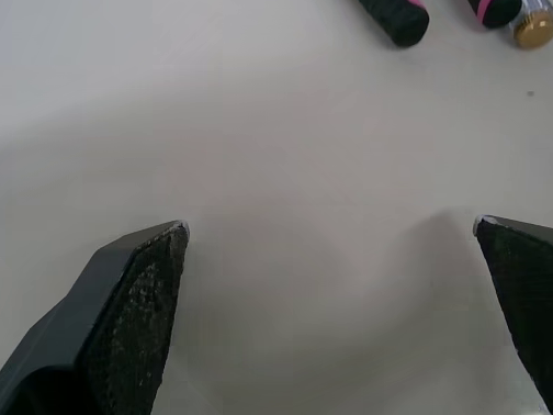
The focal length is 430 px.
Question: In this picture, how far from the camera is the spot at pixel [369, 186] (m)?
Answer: 0.114

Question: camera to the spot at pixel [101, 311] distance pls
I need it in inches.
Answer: 2.4

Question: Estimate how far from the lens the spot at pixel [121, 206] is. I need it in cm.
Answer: 10.8

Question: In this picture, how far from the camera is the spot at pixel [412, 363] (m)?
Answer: 0.093

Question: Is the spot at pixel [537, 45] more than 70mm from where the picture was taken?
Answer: yes

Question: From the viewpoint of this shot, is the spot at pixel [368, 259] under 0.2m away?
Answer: yes

